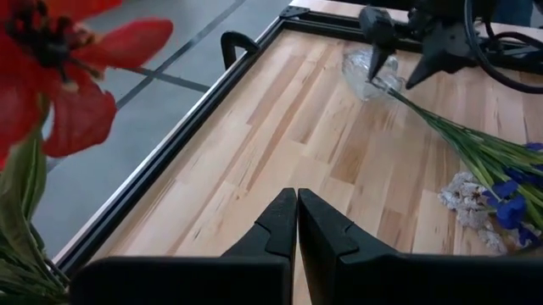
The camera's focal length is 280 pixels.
- How do the point at (171,124) and the vase at (358,80) compare, which is closer to the camera?
(A) the vase at (358,80)
(B) the point at (171,124)
- A
- What's the as-the-crow-flies distance from the vase at (358,80) to the point at (282,56)?
(A) 20 centimeters
(B) 12 centimeters
- A
- When you look at this photo, can you tell me which of the two, the point at (193,66) or the point at (131,142), is positioned farther away from the camera that took it?
(A) the point at (131,142)
(B) the point at (193,66)
- B
- What's the distance between the point at (517,223) and the point at (128,95)?
(A) 341 centimeters
(B) 217 centimeters
- B
